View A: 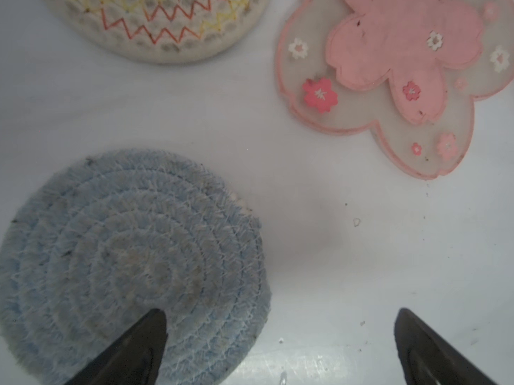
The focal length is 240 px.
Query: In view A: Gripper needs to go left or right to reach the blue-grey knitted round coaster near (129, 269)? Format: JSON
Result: {"estimate": "left"}
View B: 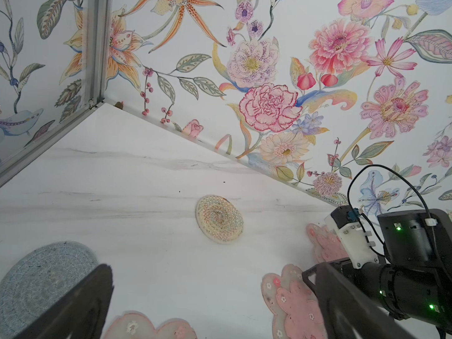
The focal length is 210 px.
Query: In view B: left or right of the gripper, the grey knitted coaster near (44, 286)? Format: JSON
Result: {"estimate": "left"}
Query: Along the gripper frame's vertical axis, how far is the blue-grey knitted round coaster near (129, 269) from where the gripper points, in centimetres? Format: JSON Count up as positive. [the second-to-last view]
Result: {"up_cm": 1.0}
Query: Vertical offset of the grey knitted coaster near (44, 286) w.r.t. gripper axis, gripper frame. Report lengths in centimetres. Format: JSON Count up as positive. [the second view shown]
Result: {"up_cm": -15.9}
